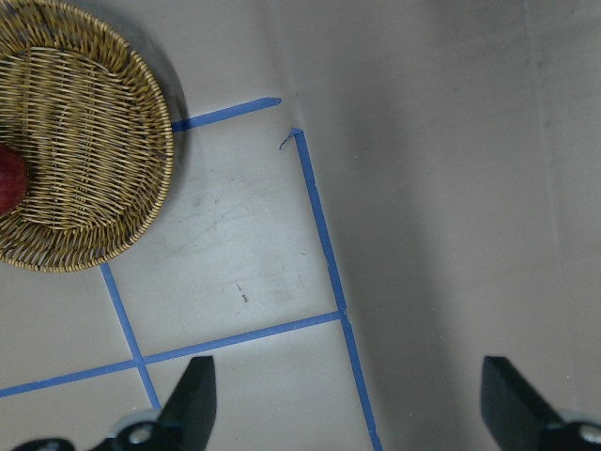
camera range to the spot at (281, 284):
466mm
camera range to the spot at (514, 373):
125mm
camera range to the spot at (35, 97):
415mm
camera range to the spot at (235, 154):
435mm
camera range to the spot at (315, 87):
419mm
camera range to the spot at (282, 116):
426mm
